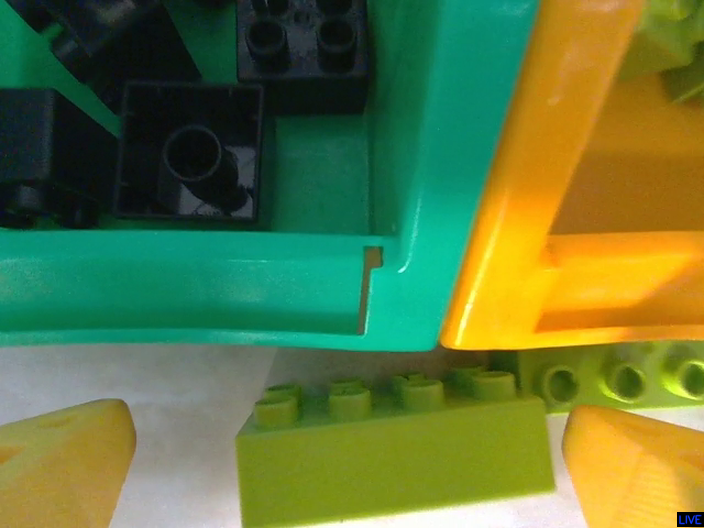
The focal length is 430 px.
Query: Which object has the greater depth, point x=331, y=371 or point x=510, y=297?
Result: Point x=331, y=371.
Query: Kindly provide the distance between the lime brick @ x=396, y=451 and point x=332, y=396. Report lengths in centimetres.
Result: Approx. 1.7 centimeters.
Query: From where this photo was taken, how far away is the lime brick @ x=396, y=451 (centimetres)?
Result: Approx. 8.6 centimeters.
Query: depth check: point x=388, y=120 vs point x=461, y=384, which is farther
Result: Point x=461, y=384.
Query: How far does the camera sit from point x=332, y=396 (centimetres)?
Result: Approx. 9.2 centimeters.
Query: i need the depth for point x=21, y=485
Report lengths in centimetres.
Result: Approx. 6.4 centimeters.
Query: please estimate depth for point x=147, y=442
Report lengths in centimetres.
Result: Approx. 11.4 centimeters.
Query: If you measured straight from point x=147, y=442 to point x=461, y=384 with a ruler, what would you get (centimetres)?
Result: Approx. 8.3 centimeters.
